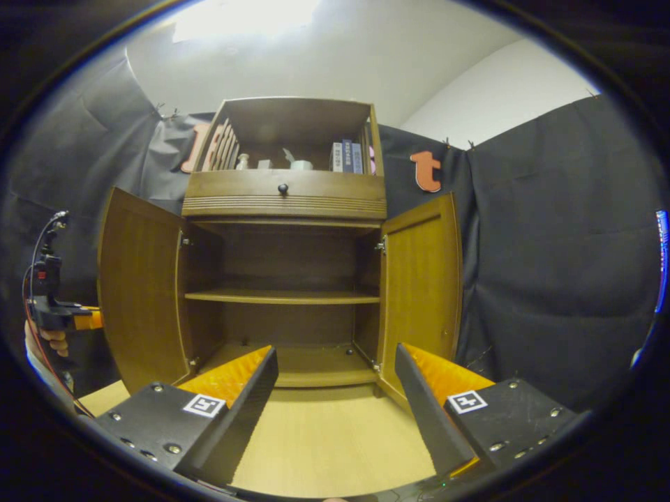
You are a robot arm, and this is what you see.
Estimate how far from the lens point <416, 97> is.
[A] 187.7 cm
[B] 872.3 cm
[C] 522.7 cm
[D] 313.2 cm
[A] 187.7 cm
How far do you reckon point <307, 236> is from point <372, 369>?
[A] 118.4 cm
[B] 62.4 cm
[B] 62.4 cm
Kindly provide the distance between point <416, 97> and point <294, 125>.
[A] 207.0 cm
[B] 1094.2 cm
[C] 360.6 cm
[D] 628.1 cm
[A] 207.0 cm
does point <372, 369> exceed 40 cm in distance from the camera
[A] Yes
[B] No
[A] Yes
